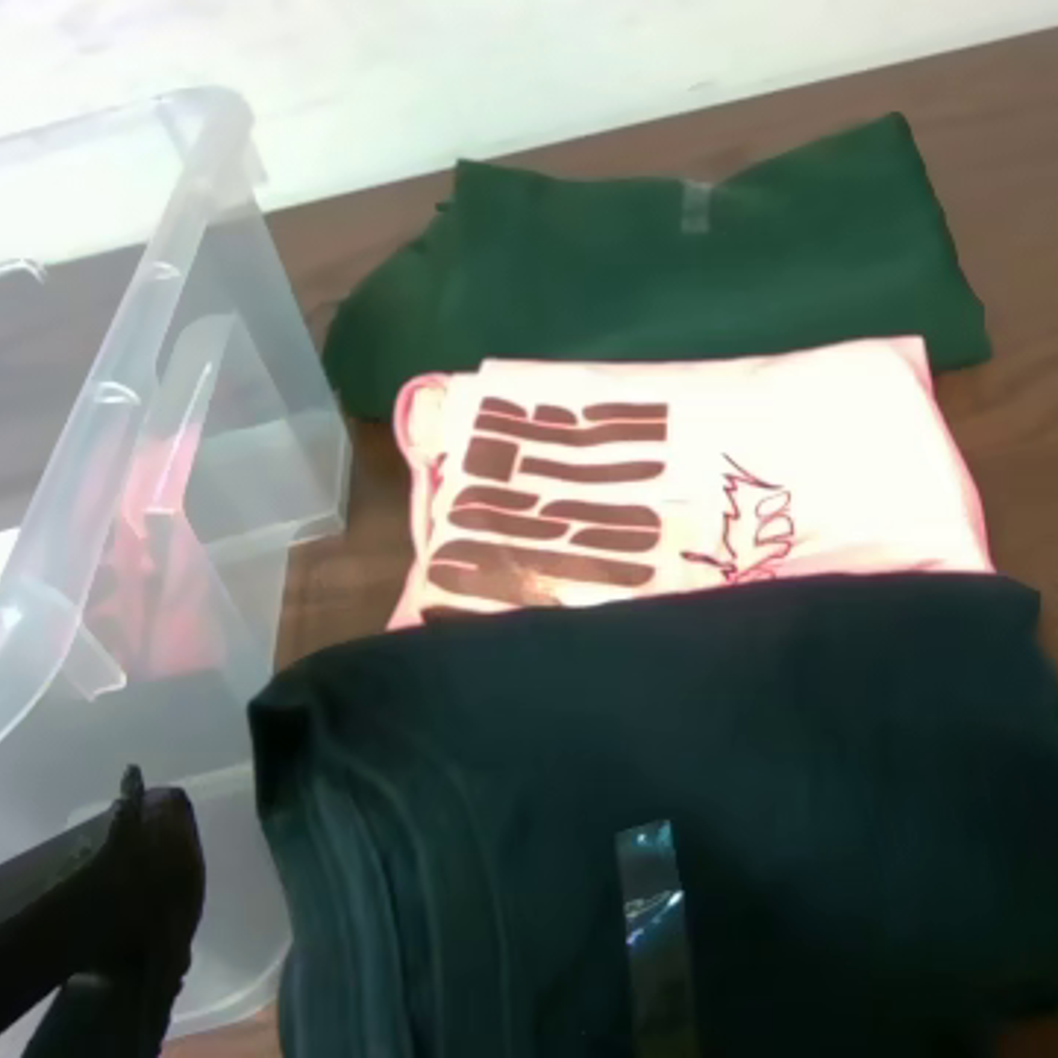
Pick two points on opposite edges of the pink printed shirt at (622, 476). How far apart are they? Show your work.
Real span ~ 17.0 cm
Edge pixels: (412, 496), (956, 445)
Span in pixels = sqrt((956 - 412)**2 + (496 - 445)**2) = 546 px
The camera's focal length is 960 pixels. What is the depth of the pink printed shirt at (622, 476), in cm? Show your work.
Depth = focal length * real span / span in pixels = 960 * 17.0 / 546 = 29.9 cm
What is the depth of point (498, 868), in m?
0.202
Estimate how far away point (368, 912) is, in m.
0.197
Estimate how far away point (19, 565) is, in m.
0.173
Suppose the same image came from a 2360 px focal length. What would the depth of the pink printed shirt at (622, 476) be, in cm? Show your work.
Depth = focal length * real span / span in pixels = 2360 * 17.0 / 546 = 73.5 cm
